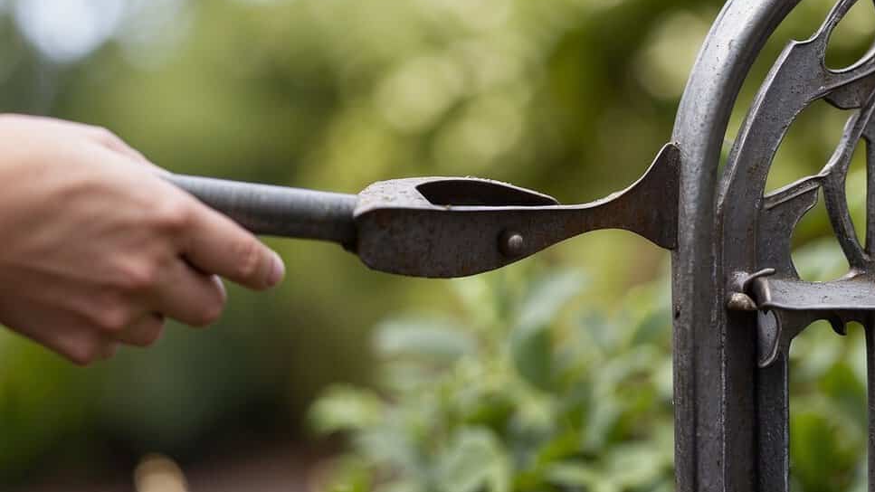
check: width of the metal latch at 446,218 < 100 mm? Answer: yes
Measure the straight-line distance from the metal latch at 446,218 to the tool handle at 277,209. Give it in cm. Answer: 10.2 cm
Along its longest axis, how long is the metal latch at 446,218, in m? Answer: 0.303 m
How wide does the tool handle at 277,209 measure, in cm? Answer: 2.9 cm
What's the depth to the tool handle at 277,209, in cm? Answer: 92.4 cm
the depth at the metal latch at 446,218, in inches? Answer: 37.4 in
